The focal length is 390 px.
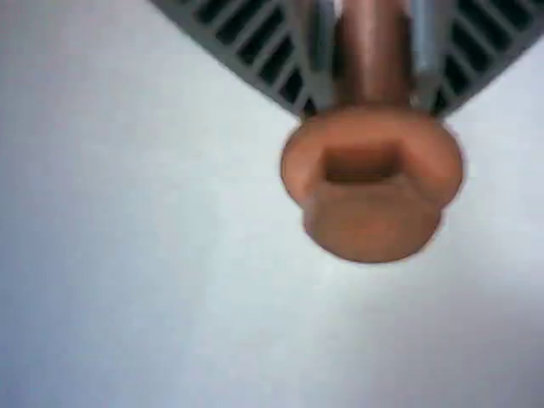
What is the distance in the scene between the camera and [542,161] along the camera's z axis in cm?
13.0

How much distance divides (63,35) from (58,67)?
1.2cm

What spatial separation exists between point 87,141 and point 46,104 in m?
0.018

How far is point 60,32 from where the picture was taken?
0.400ft

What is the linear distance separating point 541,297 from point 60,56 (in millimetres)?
210

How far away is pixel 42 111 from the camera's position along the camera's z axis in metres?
0.139

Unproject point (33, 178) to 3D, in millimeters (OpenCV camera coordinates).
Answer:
(-92, -8, 156)

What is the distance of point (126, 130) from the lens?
5.46 inches

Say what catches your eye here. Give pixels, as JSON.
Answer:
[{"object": "bolt", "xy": [371, 182]}]

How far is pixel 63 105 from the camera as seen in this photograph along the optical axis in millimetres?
137

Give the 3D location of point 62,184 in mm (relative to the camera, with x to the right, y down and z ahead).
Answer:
(-80, -6, 156)

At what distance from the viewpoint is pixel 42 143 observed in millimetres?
146

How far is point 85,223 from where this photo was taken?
166mm

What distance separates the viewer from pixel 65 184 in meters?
0.156
